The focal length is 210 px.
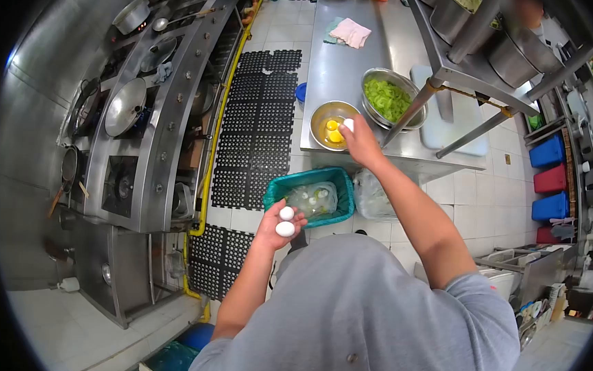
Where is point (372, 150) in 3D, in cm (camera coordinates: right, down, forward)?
(17.6, -8.1, 46.6)

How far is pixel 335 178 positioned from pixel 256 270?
0.884 meters

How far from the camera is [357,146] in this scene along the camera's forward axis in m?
0.485

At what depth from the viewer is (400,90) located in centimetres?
62.1

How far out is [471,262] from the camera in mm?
229

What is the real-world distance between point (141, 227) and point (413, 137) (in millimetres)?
1185

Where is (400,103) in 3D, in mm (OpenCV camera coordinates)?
(352, -276, 614)

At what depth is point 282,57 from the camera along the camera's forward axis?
5.424 ft

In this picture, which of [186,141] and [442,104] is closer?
[442,104]

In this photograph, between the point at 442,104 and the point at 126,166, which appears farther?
the point at 126,166

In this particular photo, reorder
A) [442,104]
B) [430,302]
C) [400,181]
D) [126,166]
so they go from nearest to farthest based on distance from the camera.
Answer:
[430,302] < [400,181] < [442,104] < [126,166]

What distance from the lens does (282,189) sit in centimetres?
118.1

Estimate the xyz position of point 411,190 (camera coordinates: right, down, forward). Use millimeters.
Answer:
(241, 12, 394)

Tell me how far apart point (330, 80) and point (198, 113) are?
1.136 m

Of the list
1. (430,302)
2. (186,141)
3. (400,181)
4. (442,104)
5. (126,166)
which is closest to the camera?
(430,302)

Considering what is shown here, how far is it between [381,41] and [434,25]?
0.666m

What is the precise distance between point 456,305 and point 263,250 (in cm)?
44.3

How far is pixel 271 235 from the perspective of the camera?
1.790ft

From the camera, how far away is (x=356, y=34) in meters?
0.727

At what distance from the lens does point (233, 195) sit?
59.84 inches

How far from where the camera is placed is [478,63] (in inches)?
8.46

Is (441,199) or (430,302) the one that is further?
(441,199)

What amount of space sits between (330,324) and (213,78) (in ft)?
5.554
